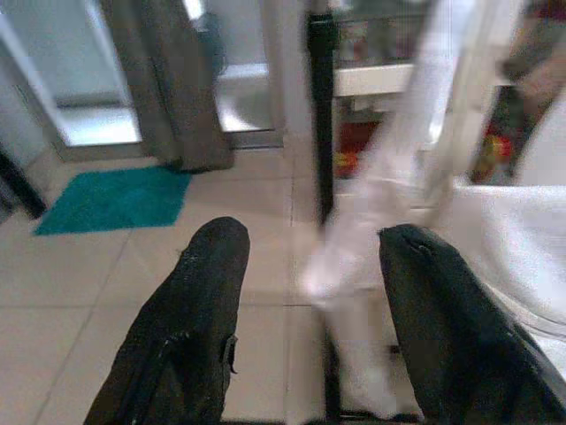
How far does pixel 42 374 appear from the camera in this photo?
846 millimetres

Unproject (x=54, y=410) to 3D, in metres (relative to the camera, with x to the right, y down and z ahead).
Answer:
(-0.513, 0.438, 0.794)

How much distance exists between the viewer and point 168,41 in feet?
3.19

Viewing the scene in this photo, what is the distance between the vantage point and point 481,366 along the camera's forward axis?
0.06 m

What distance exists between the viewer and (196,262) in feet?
0.24

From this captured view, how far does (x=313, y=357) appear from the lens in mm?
839

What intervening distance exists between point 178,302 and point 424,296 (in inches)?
1.90

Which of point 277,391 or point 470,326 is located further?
point 277,391

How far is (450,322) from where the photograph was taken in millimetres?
65

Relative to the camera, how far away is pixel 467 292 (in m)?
0.07

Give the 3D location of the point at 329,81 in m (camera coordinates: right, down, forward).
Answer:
(0.039, -0.118, 0.324)

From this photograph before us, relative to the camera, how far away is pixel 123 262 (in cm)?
107.1

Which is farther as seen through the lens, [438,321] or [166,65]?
[166,65]

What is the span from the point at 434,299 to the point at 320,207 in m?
0.37

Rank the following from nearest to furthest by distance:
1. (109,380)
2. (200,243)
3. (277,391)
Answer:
(109,380), (200,243), (277,391)

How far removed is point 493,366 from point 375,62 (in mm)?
979

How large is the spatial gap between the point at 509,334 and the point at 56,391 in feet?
3.35

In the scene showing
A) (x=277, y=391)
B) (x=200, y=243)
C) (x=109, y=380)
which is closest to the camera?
(x=109, y=380)

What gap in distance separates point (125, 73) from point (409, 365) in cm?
115.2

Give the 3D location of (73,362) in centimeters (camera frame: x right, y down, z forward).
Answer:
(-50.8, 35.9, 85.7)

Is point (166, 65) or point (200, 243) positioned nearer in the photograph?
point (200, 243)

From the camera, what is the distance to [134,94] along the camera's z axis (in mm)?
1065

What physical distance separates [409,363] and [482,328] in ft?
0.08
